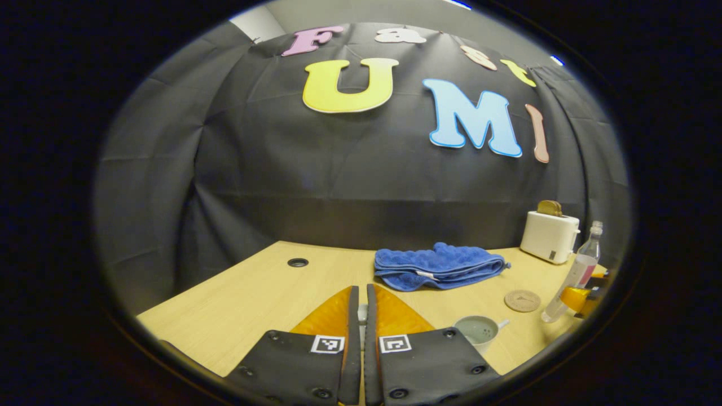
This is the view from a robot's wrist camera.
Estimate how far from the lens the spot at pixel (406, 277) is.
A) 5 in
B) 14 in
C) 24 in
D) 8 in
B
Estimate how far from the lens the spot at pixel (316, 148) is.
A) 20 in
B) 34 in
A
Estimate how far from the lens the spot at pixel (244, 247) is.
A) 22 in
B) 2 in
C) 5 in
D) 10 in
A
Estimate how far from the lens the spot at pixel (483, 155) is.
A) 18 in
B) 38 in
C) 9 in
A
